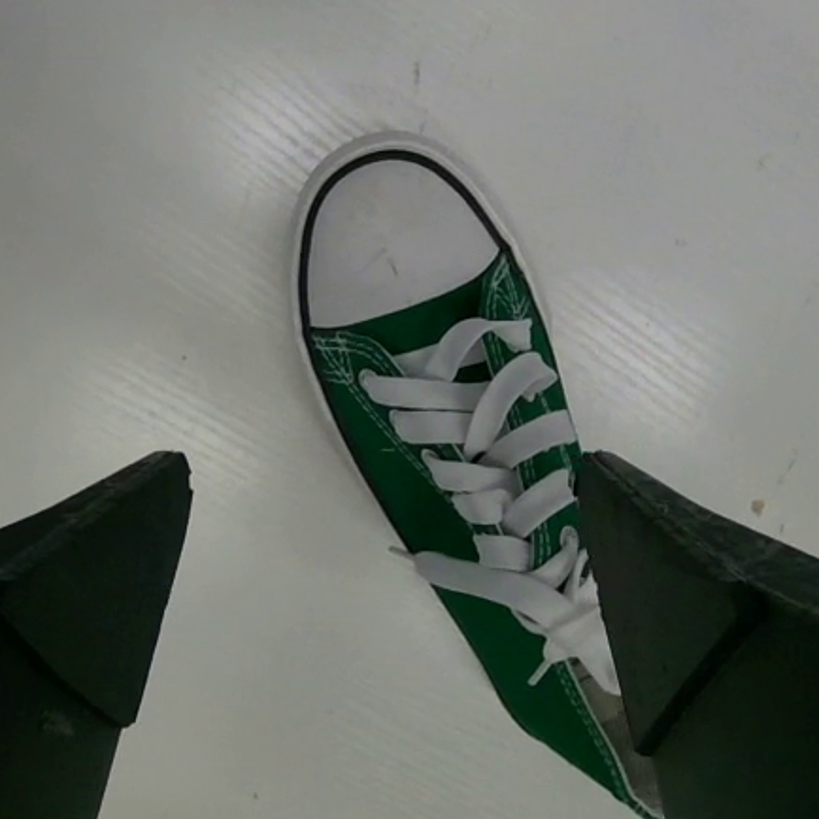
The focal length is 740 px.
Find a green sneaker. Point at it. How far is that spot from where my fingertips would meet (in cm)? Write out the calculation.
Where the fingertips would meet: at (382, 464), depth ≈ 14.9 cm
Green sneaker: at (425, 336), depth ≈ 24.3 cm
Ahead = object depth - fingertip depth = 24.3 - 14.9 = 9.4 cm
Right of the fingertips ≈ 1.1 cm
Down from the fingertips ≈ -3.2 cm
Total distance = √(ahead² + right² + down²) = √(9.4² + 1.1² + (-3.2)²) = 10.0 cm
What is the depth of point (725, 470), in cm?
31.2
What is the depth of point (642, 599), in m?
0.11
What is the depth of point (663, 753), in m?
0.10
